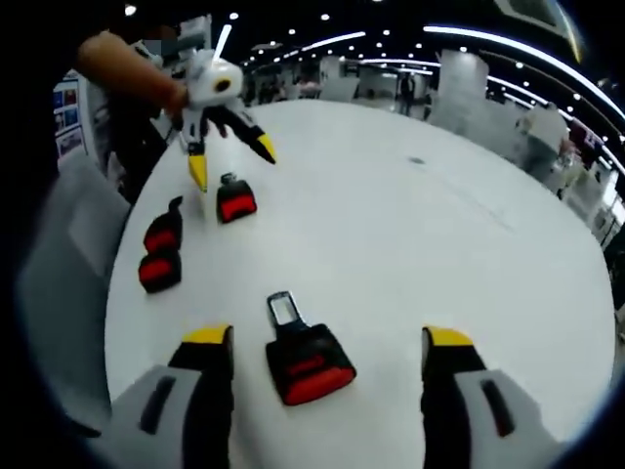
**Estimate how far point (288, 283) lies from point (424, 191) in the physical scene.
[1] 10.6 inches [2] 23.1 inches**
1

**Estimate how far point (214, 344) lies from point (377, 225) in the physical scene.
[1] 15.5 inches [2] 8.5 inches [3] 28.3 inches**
2

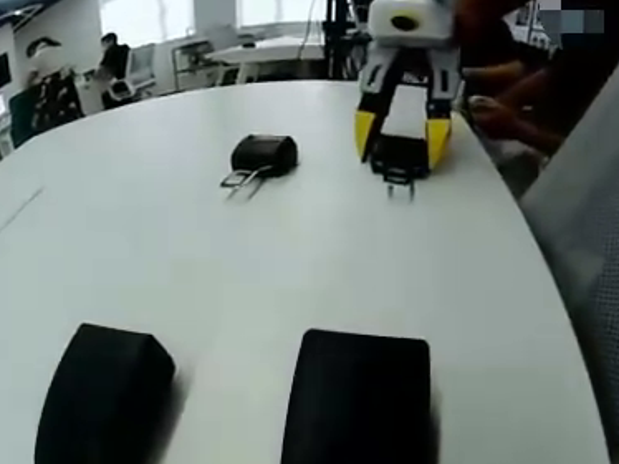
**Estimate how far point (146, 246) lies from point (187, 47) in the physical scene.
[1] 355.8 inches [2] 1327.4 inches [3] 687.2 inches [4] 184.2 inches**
4

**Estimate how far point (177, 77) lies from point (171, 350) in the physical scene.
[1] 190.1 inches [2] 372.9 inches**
1

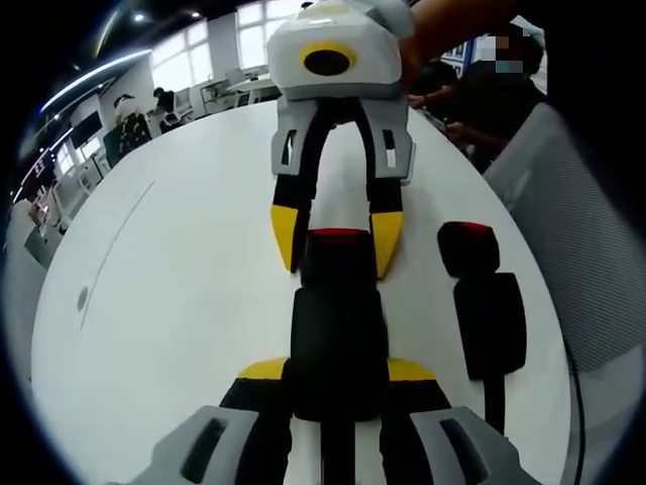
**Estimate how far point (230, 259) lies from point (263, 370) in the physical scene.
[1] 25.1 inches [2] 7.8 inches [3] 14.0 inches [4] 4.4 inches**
4

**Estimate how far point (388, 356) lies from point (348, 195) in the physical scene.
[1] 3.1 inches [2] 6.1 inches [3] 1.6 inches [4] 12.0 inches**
2

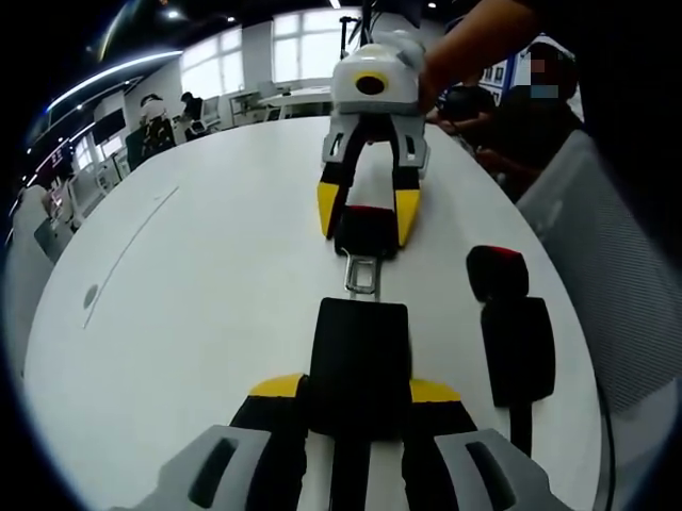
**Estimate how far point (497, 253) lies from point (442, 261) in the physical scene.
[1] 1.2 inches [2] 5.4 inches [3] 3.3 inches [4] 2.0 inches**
4

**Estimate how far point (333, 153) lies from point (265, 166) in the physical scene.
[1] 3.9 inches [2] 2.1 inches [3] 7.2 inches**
3

